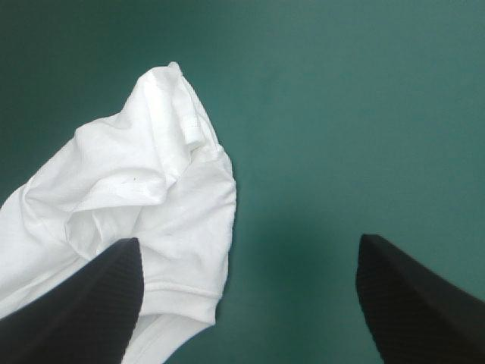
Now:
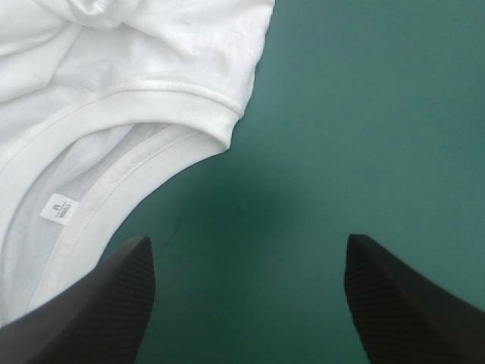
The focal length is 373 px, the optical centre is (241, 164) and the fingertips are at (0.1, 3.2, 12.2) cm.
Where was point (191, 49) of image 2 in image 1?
[175, 253]
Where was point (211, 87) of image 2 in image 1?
[191, 284]
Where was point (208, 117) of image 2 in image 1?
[192, 306]
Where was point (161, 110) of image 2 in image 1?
[158, 305]
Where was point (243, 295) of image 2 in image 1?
out of view
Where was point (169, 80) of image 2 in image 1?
[160, 281]
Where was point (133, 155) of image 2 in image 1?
[143, 337]
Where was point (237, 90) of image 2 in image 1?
[211, 282]
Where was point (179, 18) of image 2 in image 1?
[164, 232]
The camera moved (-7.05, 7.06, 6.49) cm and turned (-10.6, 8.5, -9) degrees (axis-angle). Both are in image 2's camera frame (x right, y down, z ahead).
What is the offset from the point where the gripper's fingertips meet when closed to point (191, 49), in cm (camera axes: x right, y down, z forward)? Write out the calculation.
Match in image 1: (175, 253)
Lens distortion: small
Without the rotation = (175, 253) rotated by (10.6, -8.5, 9) degrees = (110, 169)
Disparity in y = 169 - 49 = 120 px
Pixels from centre = 169 - 164 = 5 px
Depth = (focal length * move down - pixels from centre * move ahead) / disparity = (373 * 7.06 - 5 * 6.49) / 120 = (2633.38 - 32.45) / 120 = 2600.93 / 120 = 21.7 cm
Right of the camera = (x - centre x) * depth / focal length = (191 - 241) * 21.7 / 373 = -2.9 cm
Down from the camera = (y - centre y) * depth / focal length = (49 - 164) * 21.7 / 373 = -6.7 cm
Offset = (right, down, depth) - fingertips = (-2.9, -6.7, 21.7) - (0.1, 3.2, 12.2) = (-3.0, -9.9, 9.5) cm
Between the fingers? no
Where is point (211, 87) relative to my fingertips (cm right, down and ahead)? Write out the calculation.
Match in image 1: (191, 284)
Lens distortion: small
Without the rotation = (191, 284) rotated by (10.6, -8.5, 9) degrees = (123, 201)
Disparity in y = 201 - 87 = 114 px
Pixels from centre = 201 - 164 = 37 px
Depth = (focal length * move down - pixels from centre * move ahead) / disparity = (373 * 7.06 - 37 * 6.49) / 114 = (2633.38 - 240.13) / 114 = 2393.25 / 114 = 21.0 cm
Right of the camera = (x - centre x) * depth / focal length = (211 - 241) * 21.0 / 373 = -1.7 cm
Down from the camera = (y - centre y) * depth / focal length = (87 - 164) * 21.0 / 373 = -4.3 cm
Offset = (right, down, depth) - fingertips = (-1.7, -4.3, 21.0) - (0.1, 3.2, 12.2) = (-1.8, -7.5, 8.8) cm
Between the fingers? no
